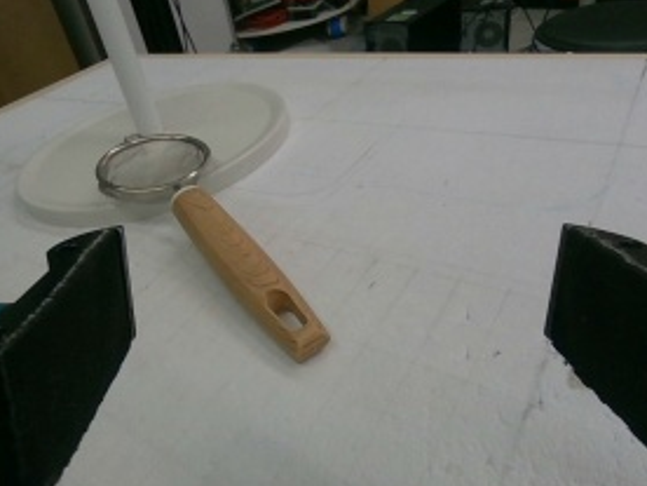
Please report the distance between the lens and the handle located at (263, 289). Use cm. 20.4 cm
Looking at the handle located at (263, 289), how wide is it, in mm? 21 mm
